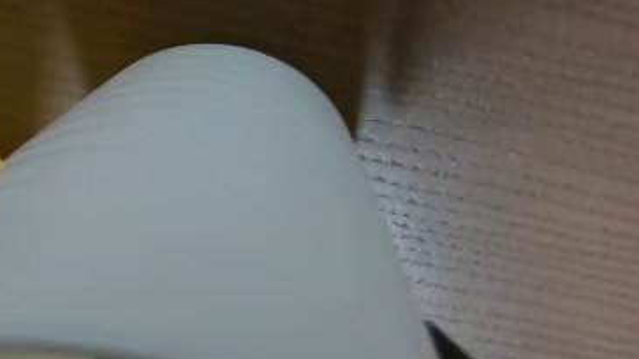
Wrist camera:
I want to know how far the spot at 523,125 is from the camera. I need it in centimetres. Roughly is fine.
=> Approximately 12 centimetres.
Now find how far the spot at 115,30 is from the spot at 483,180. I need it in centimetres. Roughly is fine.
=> Approximately 8 centimetres.
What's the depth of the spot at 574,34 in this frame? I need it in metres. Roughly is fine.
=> Approximately 0.11 metres.
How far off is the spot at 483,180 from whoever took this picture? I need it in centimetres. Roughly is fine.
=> Approximately 13 centimetres.
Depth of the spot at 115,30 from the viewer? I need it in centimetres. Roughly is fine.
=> Approximately 11 centimetres.
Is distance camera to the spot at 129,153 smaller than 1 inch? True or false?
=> False.
